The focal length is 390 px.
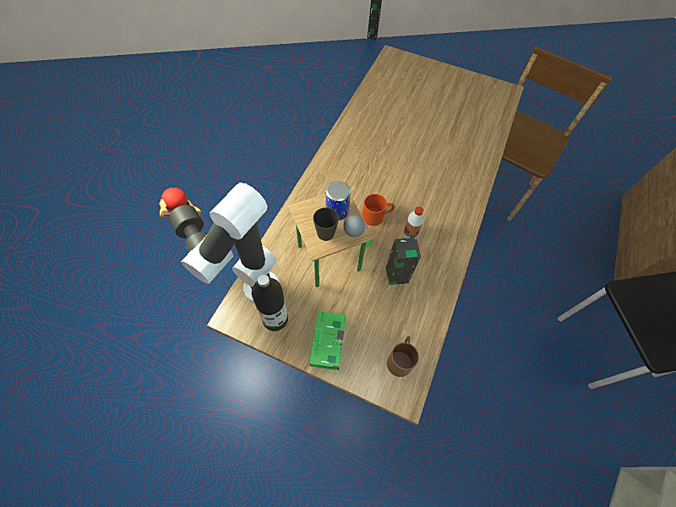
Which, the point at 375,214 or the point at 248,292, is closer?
the point at 248,292

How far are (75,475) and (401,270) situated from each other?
70.74 inches

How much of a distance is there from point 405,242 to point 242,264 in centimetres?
51.2

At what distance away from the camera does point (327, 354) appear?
1.235 m

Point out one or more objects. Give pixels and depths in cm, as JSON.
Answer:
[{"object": "can", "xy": [338, 198], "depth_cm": 114.1}, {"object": "ball", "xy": [354, 226], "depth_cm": 115.4}, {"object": "cup", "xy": [325, 220], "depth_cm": 119.8}, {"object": "bottle", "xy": [414, 223], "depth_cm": 139.8}]

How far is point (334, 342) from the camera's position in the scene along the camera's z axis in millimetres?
1254

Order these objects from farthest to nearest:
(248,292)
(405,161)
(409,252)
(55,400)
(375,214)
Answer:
(55,400) → (405,161) → (375,214) → (248,292) → (409,252)

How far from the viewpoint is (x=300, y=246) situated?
1448 millimetres

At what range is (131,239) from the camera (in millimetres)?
2420

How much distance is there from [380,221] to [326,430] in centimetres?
111.0

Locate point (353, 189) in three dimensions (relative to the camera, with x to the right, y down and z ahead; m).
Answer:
(0.064, -0.262, 1.602)

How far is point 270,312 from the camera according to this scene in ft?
3.765

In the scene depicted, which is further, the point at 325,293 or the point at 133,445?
the point at 133,445

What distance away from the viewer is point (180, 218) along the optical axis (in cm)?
109.8

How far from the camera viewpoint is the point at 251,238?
1010 mm

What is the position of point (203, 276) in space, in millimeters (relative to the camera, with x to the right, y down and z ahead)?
(-359, 62, 1041)

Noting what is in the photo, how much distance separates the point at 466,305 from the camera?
2.288m

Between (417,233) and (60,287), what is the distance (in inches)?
81.57
